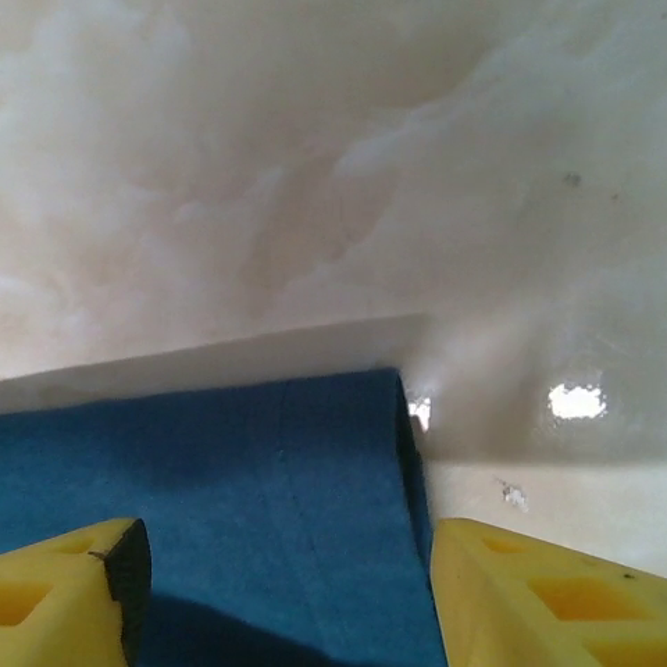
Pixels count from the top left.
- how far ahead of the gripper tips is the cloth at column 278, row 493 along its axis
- 0.6 inches
